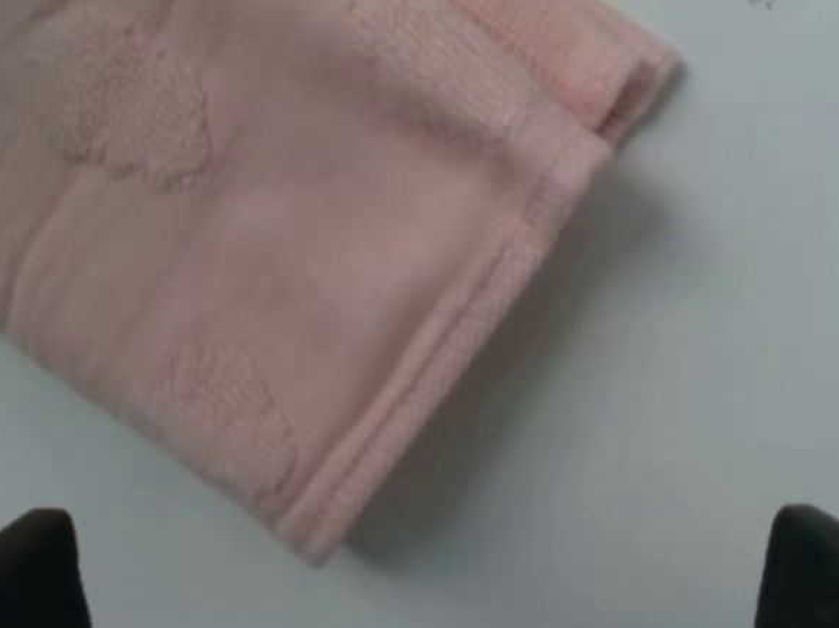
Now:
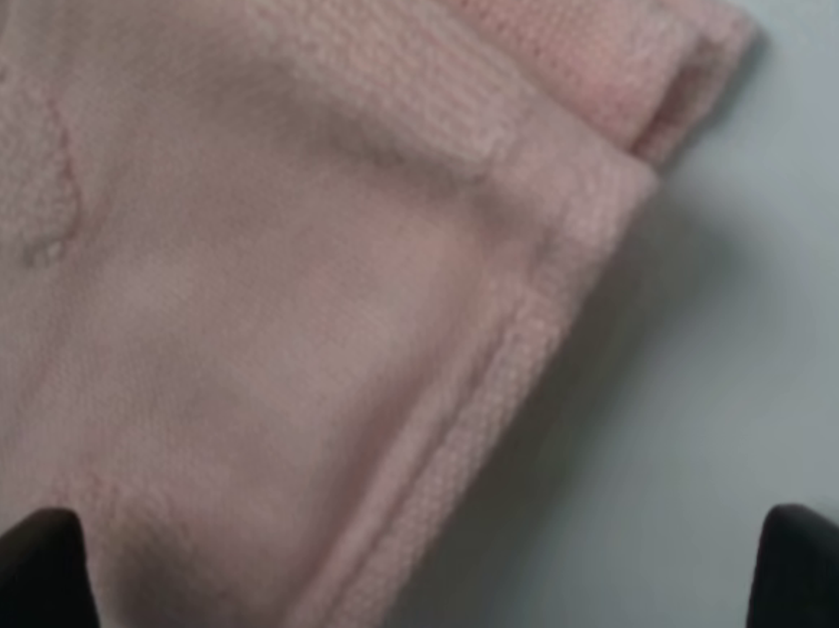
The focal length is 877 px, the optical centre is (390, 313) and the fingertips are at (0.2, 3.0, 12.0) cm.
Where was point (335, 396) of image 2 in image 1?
[384, 291]
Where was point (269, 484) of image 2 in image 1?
[329, 352]
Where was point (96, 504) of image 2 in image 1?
[199, 365]
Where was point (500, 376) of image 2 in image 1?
[499, 281]
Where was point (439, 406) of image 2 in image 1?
[456, 300]
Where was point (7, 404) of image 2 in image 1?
[139, 291]
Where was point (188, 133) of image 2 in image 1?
[296, 104]
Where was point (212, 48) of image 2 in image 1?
[324, 45]
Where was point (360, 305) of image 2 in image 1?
[407, 228]
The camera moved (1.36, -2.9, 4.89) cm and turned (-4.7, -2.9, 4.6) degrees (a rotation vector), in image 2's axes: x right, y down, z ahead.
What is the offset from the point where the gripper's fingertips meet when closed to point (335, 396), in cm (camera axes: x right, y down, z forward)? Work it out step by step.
In image 1: (384, 291)
Lens distortion: small
With the camera's turn undone = (384, 291) rotated by (4.7, 2.9, -4.6) degrees = (424, 217)
Parallax in y = 217 - 396 = -179 px
Pixels from centre = 217 - 313 = -96 px
Depth = (focal length * move down - pixels from centre * move ahead) / parallax = (877 * (-2.9) - (-96) * 4.89) / (-179) = (-2543.3 - (-469.44)) / (-179) = -2073.86 / (-179) = 11.6 cm
Right of the camera = (x - centre x) * depth / focal length = (335 - 390) * 11.6 / 877 = -0.7 cm
Down from the camera = (y - centre y) * depth / focal length = (396 - 313) * 11.6 / 877 = 1.1 cm
From the fingertips = (right, down, depth) - fingertips = (-0.7, 1.1, 11.6) - (0.2, 3.0, 12.0) = (-0.9, -1.9, -0.4) cm
Would the fingertips close on that exact spot? no
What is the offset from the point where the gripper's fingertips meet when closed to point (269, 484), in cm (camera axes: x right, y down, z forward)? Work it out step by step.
In image 1: (329, 352)
Lens distortion: small
With the camera's turn undone = (329, 352) rotated by (4.7, 2.9, -4.6) degrees = (374, 283)
Parallax in y = 283 - 484 = -201 px
Pixels from centre = 283 - 313 = -30 px
Depth = (focal length * move down - pixels from centre * move ahead) / parallax = (877 * (-2.9) - (-30) * 4.89) / (-201) = (-2543.3 - (-146.7)) / (-201) = -2396.6 / (-201) = 11.9 cm
Right of the camera = (x - centre x) * depth / focal length = (269 - 390) * 11.9 / 877 = -1.6 cm
Down from the camera = (y - centre y) * depth / focal length = (484 - 313) * 11.9 / 877 = 2.3 cm
From the fingertips = (right, down, depth) - fingertips = (-1.6, 2.3, 11.9) - (0.2, 3.0, 12.0) = (-1.8, -0.7, -0.1) cm
Would the fingertips close on that exact spot? yes
